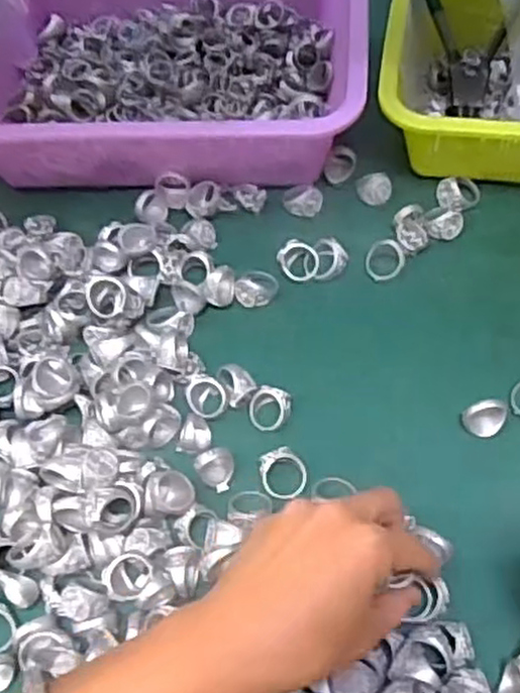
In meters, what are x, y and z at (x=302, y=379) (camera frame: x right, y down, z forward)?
(0.027, 0.022, 0.479)

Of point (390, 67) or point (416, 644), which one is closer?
point (416, 644)

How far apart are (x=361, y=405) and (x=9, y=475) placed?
214 mm

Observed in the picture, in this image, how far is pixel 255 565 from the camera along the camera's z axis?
0.992 feet

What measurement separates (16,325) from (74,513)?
0.145 metres

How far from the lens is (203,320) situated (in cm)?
50.4

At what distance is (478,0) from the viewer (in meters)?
0.627

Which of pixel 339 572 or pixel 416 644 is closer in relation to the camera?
pixel 339 572

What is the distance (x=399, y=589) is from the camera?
0.339 metres

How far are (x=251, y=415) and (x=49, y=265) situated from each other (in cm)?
17.8

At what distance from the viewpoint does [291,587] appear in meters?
0.291

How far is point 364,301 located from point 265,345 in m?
0.075

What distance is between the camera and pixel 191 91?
1.888ft

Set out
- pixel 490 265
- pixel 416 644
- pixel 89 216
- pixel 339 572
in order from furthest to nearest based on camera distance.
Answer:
pixel 89 216 → pixel 490 265 → pixel 416 644 → pixel 339 572

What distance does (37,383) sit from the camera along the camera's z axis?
18.04 inches

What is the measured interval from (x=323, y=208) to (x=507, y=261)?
135 mm

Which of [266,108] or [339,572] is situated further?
[266,108]

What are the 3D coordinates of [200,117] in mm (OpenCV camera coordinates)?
(-44, -168, 572)

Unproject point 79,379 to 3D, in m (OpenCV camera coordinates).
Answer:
(-0.112, 0.021, 0.465)

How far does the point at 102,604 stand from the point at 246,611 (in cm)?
13.2

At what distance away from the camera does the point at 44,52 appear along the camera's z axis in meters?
0.636

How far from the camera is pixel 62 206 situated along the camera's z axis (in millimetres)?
632

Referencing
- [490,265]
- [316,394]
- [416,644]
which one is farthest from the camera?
[490,265]
